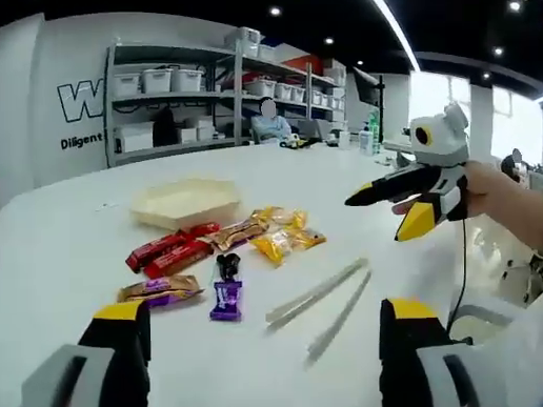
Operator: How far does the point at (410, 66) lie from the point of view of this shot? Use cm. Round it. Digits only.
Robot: 365
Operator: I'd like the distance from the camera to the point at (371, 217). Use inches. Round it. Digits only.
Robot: 15
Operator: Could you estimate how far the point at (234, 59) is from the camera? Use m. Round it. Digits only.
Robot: 2.32
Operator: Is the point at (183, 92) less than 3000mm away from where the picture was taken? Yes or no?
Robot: Yes.
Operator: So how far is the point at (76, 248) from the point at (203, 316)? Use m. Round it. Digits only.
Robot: 0.25
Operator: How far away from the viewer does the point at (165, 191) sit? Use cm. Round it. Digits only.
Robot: 43
